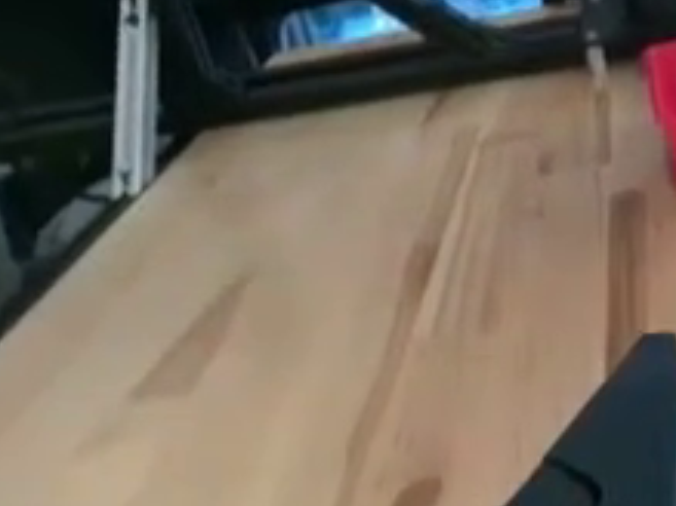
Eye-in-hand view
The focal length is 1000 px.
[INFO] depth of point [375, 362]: 17 inches
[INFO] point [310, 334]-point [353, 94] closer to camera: Point [310, 334]
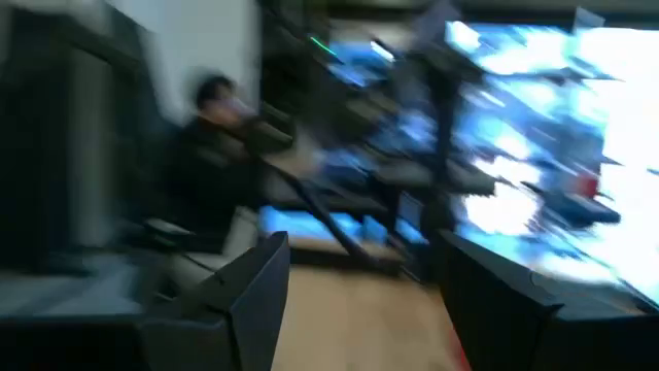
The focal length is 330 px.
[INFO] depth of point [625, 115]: 121 inches
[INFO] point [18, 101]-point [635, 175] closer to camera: Point [18, 101]
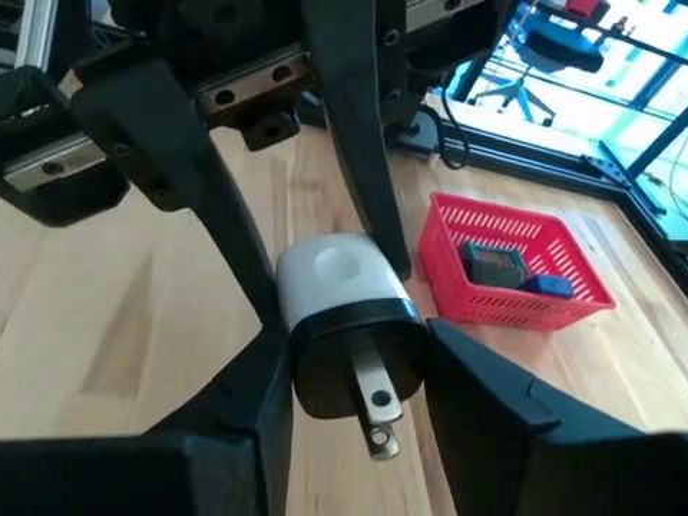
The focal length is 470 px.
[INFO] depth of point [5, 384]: 10 inches
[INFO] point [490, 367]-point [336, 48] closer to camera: Point [490, 367]
